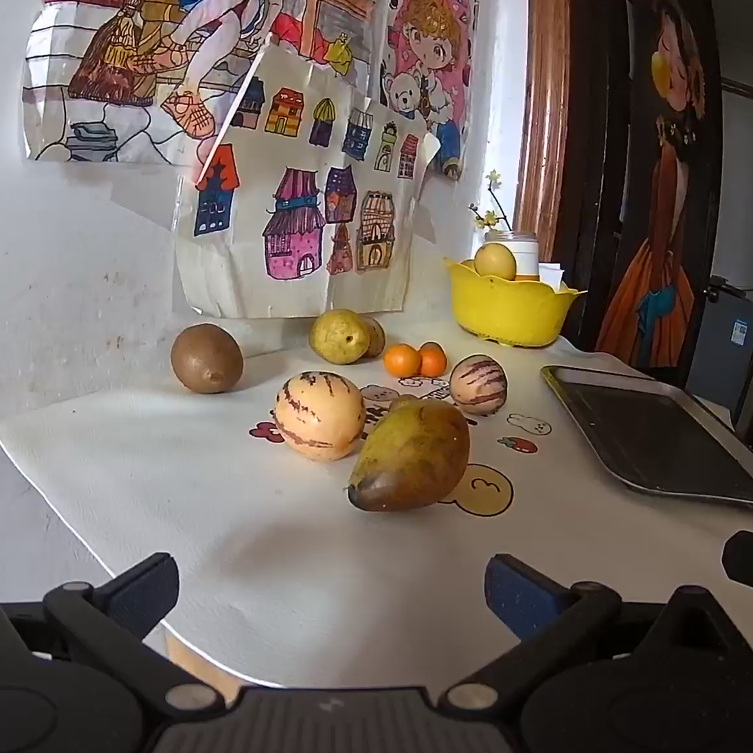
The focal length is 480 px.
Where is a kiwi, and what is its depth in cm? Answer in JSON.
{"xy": [206, 359], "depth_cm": 33.8}
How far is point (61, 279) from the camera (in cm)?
28.6
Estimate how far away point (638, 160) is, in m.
0.81
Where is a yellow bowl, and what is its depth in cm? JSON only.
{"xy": [497, 309], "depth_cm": 60.4}
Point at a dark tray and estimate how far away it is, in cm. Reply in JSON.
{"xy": [656, 438], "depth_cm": 38.4}
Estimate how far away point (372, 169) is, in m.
0.49
